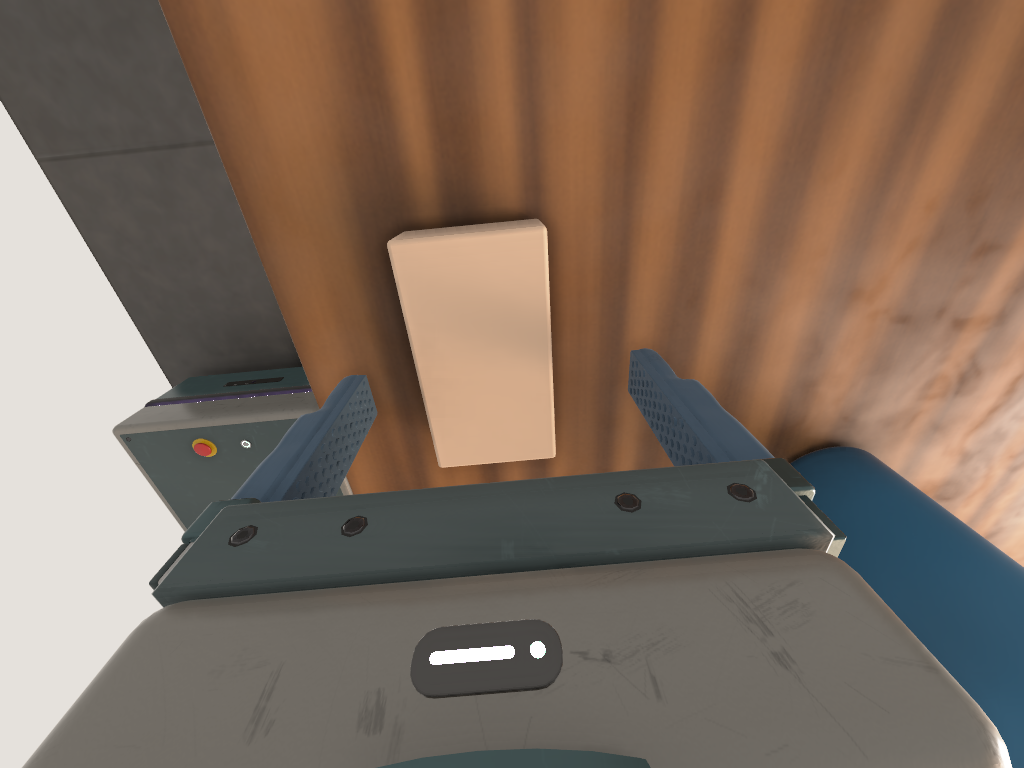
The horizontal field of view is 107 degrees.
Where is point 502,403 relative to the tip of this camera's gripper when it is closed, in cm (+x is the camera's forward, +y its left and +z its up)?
(1.1, -0.1, -1.0)

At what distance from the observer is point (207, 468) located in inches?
33.09

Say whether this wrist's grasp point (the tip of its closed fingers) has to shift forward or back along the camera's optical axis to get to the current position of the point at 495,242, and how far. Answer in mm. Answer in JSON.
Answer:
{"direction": "back", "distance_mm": 23}

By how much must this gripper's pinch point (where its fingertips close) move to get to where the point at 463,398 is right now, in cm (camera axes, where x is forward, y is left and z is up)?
(0.9, 1.7, -0.7)

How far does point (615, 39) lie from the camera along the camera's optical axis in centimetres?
13.5

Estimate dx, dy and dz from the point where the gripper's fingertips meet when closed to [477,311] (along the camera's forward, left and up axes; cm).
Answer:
(-1.1, 0.9, 2.9)

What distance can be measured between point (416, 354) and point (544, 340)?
55 millimetres

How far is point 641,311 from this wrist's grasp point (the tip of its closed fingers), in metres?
0.079

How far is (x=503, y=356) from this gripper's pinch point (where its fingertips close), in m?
0.011

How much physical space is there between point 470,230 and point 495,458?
0.349ft

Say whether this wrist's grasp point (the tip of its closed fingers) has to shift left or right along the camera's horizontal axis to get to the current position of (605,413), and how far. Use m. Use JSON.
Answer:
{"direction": "right", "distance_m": 0.058}

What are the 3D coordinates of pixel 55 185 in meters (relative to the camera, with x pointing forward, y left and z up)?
(0.795, 0.956, 0.416)

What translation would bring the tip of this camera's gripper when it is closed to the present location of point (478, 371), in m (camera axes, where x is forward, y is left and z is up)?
(0.003, 0.010, 0.005)

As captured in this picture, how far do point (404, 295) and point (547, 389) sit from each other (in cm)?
7.3

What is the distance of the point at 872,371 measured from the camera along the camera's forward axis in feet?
0.673

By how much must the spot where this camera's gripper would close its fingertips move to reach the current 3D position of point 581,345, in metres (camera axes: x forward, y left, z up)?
(0.029, -0.040, 0.019)

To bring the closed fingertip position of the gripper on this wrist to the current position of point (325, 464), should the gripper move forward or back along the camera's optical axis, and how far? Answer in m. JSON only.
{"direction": "back", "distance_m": 0.044}

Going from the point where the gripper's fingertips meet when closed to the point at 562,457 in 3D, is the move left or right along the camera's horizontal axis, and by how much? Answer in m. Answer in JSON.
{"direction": "right", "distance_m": 0.035}

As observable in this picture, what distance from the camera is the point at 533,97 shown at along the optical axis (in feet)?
0.468

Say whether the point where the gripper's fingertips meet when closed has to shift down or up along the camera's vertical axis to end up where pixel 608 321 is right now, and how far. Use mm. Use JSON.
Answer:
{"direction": "up", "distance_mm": 30}
